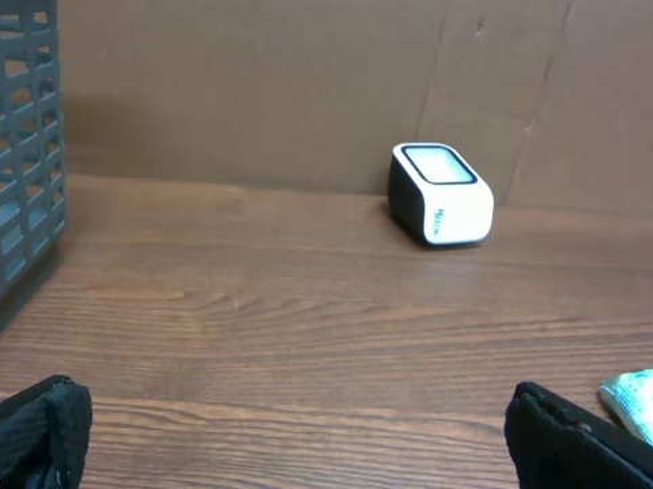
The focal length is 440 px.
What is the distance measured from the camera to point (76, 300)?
0.361 m

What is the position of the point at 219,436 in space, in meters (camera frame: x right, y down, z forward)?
(-0.067, 0.120, 0.271)

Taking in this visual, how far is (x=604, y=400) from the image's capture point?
33.8 centimetres

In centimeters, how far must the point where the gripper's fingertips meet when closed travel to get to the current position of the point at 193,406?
22.1

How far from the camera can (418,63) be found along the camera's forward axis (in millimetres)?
557

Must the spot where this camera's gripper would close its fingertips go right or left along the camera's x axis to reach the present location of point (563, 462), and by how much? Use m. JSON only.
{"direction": "right", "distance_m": 0.050}

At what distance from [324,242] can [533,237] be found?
271 millimetres

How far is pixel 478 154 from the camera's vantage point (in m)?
0.620

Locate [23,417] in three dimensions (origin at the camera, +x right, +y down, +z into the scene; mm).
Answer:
(-53, 30, 73)

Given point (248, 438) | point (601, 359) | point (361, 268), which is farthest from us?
point (361, 268)

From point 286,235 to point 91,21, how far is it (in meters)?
0.358

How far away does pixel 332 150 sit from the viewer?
1.998ft

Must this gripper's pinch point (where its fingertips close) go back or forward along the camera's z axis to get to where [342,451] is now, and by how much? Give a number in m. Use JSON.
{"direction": "forward", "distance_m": 0.178}

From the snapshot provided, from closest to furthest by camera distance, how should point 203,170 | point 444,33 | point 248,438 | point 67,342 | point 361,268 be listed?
1. point 248,438
2. point 67,342
3. point 361,268
4. point 444,33
5. point 203,170

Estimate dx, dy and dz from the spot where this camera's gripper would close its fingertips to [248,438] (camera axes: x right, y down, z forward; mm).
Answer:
(-41, 87, 178)

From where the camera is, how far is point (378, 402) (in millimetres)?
310

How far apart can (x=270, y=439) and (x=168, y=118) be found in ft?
1.508

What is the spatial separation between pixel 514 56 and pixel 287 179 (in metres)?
0.327

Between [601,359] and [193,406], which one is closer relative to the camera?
[193,406]

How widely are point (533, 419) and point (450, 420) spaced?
23.6 centimetres

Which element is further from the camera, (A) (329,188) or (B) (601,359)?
(A) (329,188)

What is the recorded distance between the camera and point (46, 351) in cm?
31.0

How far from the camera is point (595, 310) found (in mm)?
442

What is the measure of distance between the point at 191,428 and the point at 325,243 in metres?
0.266

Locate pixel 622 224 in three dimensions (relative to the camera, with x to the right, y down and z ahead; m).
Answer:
(0.406, -0.027, 0.634)

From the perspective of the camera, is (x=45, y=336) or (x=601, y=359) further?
(x=601, y=359)

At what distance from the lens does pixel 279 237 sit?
19.58 inches
